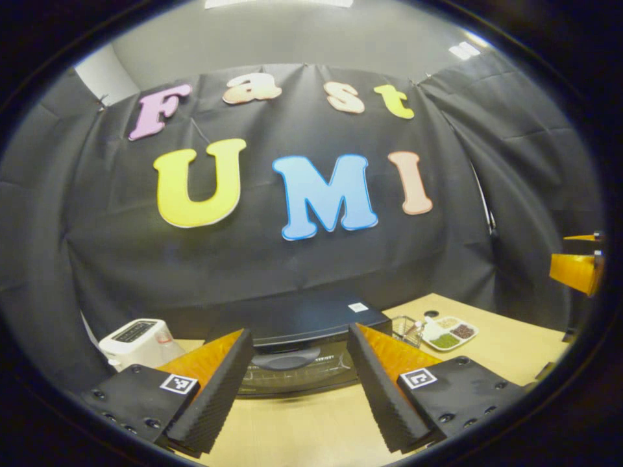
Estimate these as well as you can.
Q1. Is the distance from the camera to the spot at pixel column 256, row 92 smaller than the distance from the camera to the white toaster @ column 136, row 341? (Y/N)
A1. N

Q2. Does the spot at pixel column 335, row 275 appear deeper in the image than the spot at pixel column 318, row 373? (Y/N)
A2. Y

Q3. Give me the depth of the black electric oven @ column 300, row 337.
A3. 0.312 m

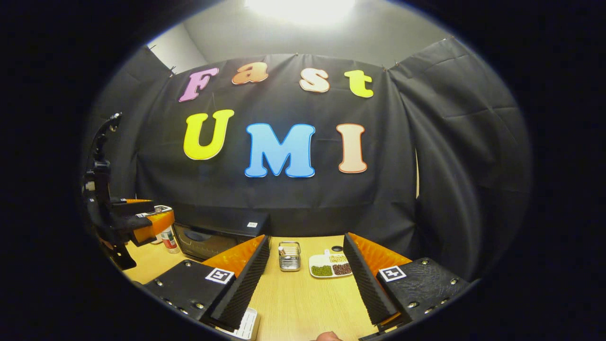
Q4. Is the distance from the camera to the oven @ column 215, row 235 smaller than the distance from the camera to the spot at pixel column 326, row 220? (Y/N)
A4. Y

Q5. Does the spot at pixel column 211, row 239 appear deeper in the image than the spot at pixel column 417, row 245? (Y/N)
A5. N

Q6. Give me the depth of the spot at pixel column 239, row 98.
A6. 0.695 m

